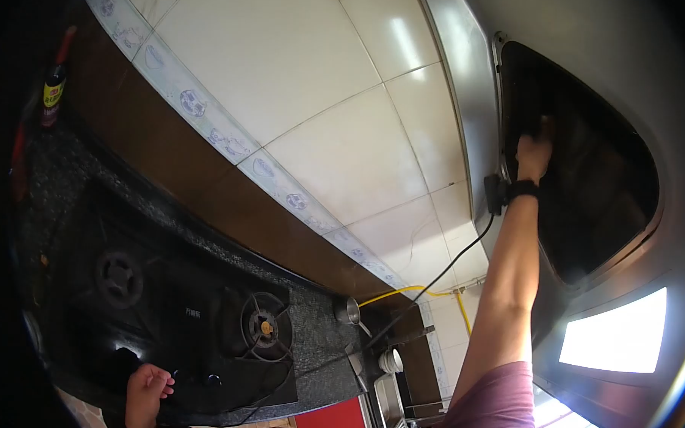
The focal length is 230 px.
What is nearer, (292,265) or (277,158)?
(277,158)

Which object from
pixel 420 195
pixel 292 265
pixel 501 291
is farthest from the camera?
pixel 292 265

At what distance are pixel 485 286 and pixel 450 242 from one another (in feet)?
1.846

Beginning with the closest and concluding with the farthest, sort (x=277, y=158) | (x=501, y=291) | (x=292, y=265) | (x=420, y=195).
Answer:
1. (x=501, y=291)
2. (x=277, y=158)
3. (x=420, y=195)
4. (x=292, y=265)

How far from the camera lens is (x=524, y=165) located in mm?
295

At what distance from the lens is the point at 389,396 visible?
1.328 m

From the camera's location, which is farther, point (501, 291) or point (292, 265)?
point (292, 265)

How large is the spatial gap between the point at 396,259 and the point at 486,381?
712 mm

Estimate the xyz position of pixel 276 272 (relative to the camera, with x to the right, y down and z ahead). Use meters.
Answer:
(-0.263, 0.228, 0.882)

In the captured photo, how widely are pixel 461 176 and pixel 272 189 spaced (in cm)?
46.4

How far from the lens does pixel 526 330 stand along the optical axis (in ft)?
0.634

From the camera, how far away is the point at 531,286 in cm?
23.9

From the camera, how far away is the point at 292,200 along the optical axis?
0.550 meters

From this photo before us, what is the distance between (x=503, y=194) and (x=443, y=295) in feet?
4.239

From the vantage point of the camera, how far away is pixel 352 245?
74.9 cm

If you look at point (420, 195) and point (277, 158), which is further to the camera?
point (420, 195)

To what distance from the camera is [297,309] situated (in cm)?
88.8

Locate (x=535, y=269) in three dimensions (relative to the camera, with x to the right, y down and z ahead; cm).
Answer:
(28.0, 8.4, 24.8)

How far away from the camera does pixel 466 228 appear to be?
0.741 metres

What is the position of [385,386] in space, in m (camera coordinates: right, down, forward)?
(0.288, 1.293, 1.378)

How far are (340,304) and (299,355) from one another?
423mm

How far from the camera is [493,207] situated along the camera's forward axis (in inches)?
13.26

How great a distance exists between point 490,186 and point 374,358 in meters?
1.349
